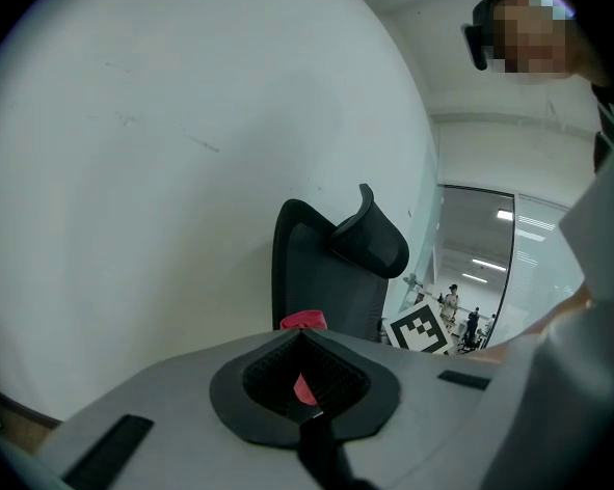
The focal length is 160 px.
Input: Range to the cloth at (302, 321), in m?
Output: Looks like 0.214 meters.
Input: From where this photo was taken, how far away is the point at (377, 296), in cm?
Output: 52.5 centimeters from the camera.
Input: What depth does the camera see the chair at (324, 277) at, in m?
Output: It's 0.326 meters away.
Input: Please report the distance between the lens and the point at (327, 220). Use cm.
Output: Somewhere near 36.4 centimeters.
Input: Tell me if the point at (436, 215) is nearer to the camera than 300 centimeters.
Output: yep
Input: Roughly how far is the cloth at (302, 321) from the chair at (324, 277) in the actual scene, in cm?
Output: Close to 12.7 centimeters.
